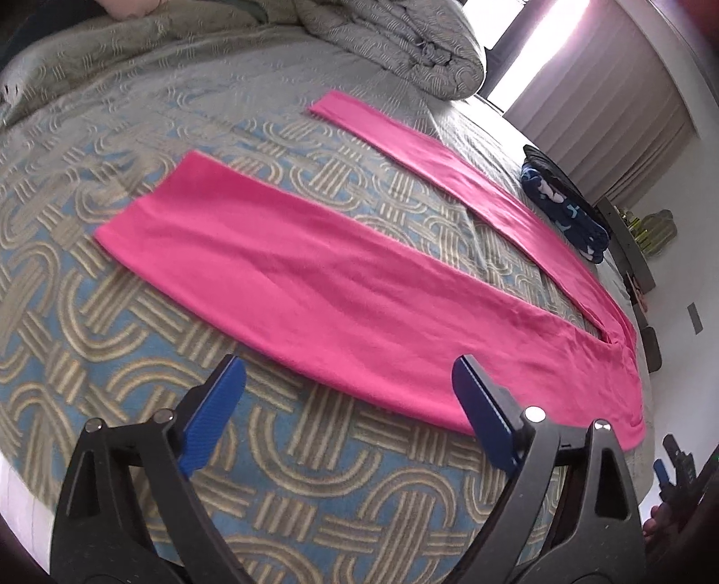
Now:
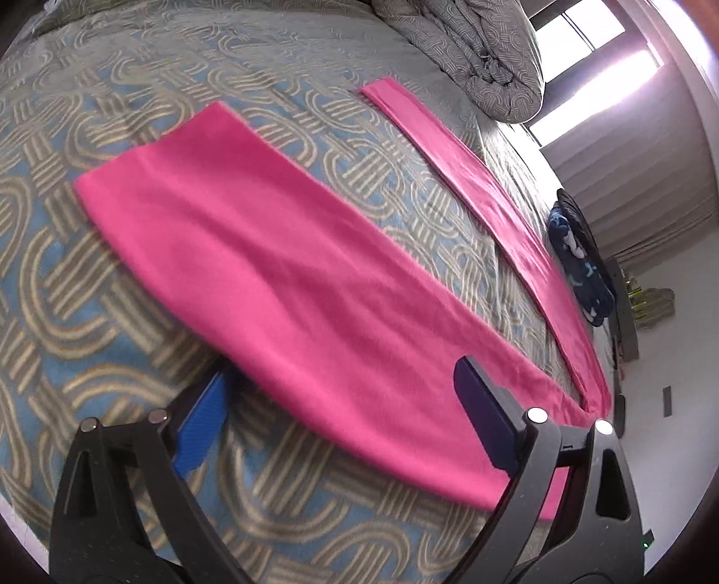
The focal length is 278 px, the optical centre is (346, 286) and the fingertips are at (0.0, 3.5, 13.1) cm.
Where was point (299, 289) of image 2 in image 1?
[292, 275]
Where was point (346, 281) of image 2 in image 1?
[329, 262]
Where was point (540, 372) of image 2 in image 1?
[542, 311]
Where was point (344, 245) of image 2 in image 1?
[321, 236]
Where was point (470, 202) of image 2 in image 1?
[433, 179]
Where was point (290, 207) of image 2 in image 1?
[270, 217]
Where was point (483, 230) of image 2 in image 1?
[451, 200]
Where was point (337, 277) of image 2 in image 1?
[321, 260]
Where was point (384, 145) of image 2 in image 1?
[341, 151]
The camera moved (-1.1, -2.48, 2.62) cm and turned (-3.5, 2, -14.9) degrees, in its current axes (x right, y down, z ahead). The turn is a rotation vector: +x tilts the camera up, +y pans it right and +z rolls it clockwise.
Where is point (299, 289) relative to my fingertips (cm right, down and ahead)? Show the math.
In image 1: (292, 275)
Lens distortion: small
Corrected for the turn = (292, 275) rotated by (3.5, -2, 14.9) degrees = (289, 243)
Shift in y = 243 - 289 = -46 px
Pixels from centre = 243 - 286 = -43 px
Depth = (focal length × move down - pixels from centre × move ahead) / shift = (278 × (-2.48) - (-43) × 2.62) / (-46) = (-689.44 - (-112.66)) / (-46) = -576.78 / (-46) = 12.5 cm
Right of the camera = (x - centre x) × depth / focal length = (299 - 346) × 12.5 / 278 = -2.1 cm
Down from the camera = (y - centre y) × depth / focal length = (289 - 286) × 12.5 / 278 = 0.1 cm
From the fingertips = (right, down, depth) - fingertips = (-2.1, 0.1, 12.5) - (0.0, 3.5, 13.1) = (-2.1, -3.4, -0.6) cm
Between the fingers? no
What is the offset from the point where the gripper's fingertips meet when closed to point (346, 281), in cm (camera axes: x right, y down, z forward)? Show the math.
In image 1: (329, 262)
Lens distortion: small
Corrected for the turn = (329, 262) rotated by (3.5, -2, 14.9) degrees = (328, 240)
Shift in y = 240 - 281 = -41 px
Pixels from centre = 240 - 286 = -46 px
Depth = (focal length × move down - pixels from centre × move ahead) / shift = (278 × (-2.48) - (-46) × 2.62) / (-41) = (-689.44 - (-120.52)) / (-41) = -568.92 / (-41) = 13.9 cm
Right of the camera = (x - centre x) × depth / focal length = (346 - 346) × 13.9 / 278 = 0.0 cm
Down from the camera = (y - centre y) × depth / focal length = (281 - 286) × 13.9 / 278 = -0.2 cm
From the fingertips = (right, down, depth) - fingertips = (0.0, -0.2, 13.9) - (0.0, 3.5, 13.1) = (0.0, -3.7, 0.8) cm
Between the fingers? no
